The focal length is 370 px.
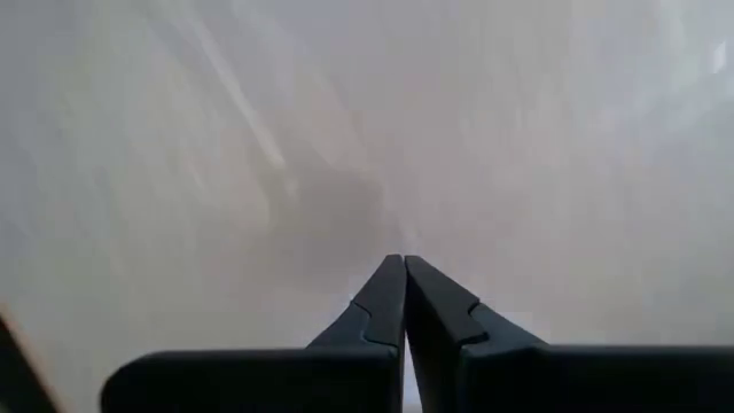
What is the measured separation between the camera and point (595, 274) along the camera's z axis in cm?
21.0

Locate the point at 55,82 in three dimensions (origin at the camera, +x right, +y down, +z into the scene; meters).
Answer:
(-0.168, -0.066, 0.194)

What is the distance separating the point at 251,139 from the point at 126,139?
66mm

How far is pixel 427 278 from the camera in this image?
8.8 centimetres

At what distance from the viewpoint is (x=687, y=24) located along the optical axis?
0.693ft

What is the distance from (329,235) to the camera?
0.20m

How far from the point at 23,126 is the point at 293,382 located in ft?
0.80

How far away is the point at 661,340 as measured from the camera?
0.694 ft

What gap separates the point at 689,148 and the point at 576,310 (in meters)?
0.11

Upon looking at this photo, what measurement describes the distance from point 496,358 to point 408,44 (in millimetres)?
189

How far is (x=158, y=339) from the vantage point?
0.20 meters

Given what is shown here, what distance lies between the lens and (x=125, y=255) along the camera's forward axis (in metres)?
0.20

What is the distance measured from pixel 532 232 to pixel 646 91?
10.4cm

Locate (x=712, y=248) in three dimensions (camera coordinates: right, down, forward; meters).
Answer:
(0.195, 0.024, 0.213)

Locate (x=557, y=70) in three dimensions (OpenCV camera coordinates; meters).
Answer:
(0.103, -0.077, 0.208)

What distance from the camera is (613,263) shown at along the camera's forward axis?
0.689 ft

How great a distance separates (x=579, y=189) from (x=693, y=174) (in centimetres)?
6.9

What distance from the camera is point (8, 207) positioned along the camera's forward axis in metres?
0.19
